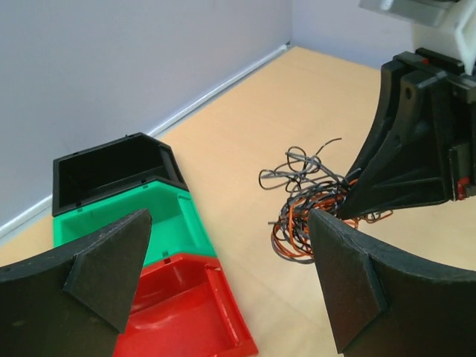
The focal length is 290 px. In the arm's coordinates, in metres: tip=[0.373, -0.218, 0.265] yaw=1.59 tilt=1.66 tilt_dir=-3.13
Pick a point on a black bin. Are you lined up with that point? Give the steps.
Black bin: pixel (94, 174)
Going straight down, the gripper lands at: (249, 340)
Gap right in the picture ~ -0.254 m
Gap up in the picture ~ 0.260 m
Picture right, in the arm's axes = (cos(yaw), sin(yaw)) = (cos(1.59), sin(1.59)) = (-0.019, 1.000)
Picture up, in the arm's axes = (-sin(yaw), cos(yaw)) = (-1.000, -0.019)
Move = gap right * picture right + gap up * picture up = -0.254 * (-0.019, 1.000) + 0.260 * (-1.000, -0.019) = (-0.255, -0.259) m
New position = tip + move = (0.373, -0.218) + (-0.255, -0.259) = (0.118, -0.477) m
Distance to move = sqrt((-0.255)**2 + (-0.259)**2) = 0.363 m
Lined up (within 0.02 m)? 0.363 >= 0.02, so no
